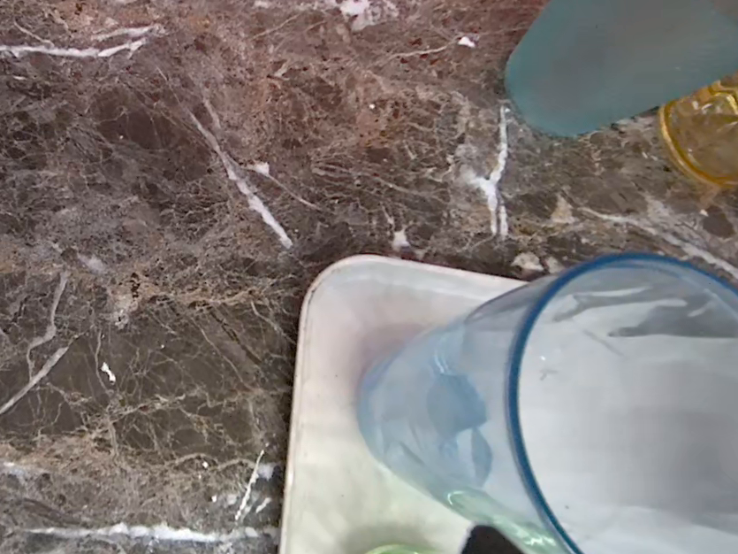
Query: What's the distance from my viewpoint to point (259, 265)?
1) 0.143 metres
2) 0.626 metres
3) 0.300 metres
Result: 3
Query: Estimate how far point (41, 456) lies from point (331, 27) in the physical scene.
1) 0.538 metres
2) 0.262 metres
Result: 2
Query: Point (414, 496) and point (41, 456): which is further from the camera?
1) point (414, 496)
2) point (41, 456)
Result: 1
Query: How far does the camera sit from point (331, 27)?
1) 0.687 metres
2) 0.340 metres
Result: 2
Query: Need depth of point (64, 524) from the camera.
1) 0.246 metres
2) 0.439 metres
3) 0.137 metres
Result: 1
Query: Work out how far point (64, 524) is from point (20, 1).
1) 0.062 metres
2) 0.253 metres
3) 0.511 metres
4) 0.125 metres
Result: 2
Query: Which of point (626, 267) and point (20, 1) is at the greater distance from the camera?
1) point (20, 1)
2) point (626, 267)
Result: 1
